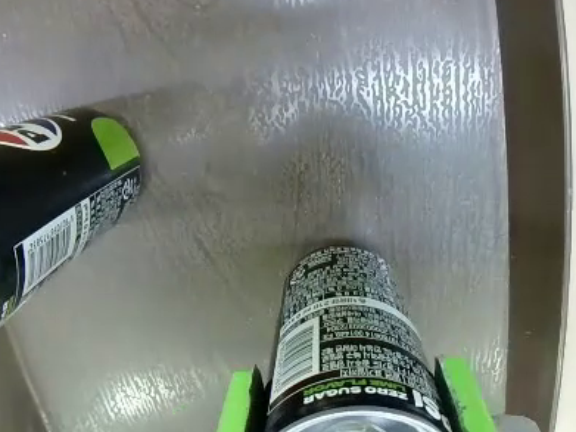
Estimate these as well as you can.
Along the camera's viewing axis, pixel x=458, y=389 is 12.1 cm out.
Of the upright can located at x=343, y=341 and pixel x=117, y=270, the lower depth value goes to the upright can located at x=343, y=341.
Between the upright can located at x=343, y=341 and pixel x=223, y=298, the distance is 11.3 cm.
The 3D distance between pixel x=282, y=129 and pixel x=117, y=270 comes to 9.9 cm.
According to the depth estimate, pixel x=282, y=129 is 21.3 cm from the camera.
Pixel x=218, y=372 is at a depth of 24.8 cm.
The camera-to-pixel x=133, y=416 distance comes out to 26.0 cm.
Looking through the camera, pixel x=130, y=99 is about 21.4 cm away.
